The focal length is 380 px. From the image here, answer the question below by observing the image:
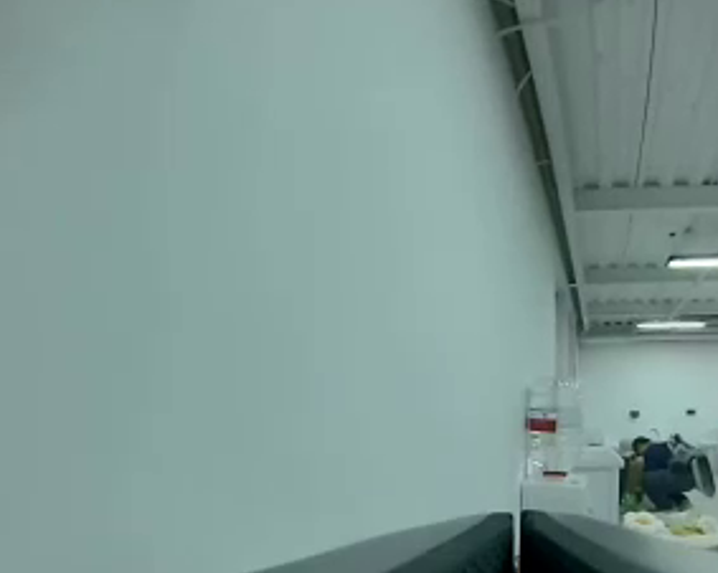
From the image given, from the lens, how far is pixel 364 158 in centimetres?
67.5

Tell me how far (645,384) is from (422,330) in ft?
16.408

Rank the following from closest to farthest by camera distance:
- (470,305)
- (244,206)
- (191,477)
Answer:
(191,477), (244,206), (470,305)

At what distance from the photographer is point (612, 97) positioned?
2.062 metres

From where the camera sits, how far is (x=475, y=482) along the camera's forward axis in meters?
0.995

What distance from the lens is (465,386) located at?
3.260ft

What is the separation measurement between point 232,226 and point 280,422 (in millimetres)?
233

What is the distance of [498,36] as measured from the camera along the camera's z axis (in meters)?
1.667

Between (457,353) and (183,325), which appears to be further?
(457,353)

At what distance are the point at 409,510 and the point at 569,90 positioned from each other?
261.8 centimetres

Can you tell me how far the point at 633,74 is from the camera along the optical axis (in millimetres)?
1841

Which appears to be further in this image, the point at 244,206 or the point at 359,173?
the point at 359,173

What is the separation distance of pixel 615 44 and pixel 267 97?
228.7 cm

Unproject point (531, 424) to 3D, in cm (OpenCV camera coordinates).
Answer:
(78.5, 66.8, 161.3)

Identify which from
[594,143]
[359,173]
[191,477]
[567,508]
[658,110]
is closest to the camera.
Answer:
[191,477]

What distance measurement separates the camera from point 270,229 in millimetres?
497

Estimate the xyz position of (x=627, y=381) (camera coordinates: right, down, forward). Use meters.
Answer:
(3.528, 1.285, 4.140)

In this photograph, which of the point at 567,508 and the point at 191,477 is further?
the point at 567,508

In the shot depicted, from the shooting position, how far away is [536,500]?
56.31 inches

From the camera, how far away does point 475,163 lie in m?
1.214

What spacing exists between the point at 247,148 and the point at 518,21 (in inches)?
72.08

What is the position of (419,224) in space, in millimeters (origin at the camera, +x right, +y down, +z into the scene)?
(128, -138, 845)

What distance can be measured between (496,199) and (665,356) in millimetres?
4600
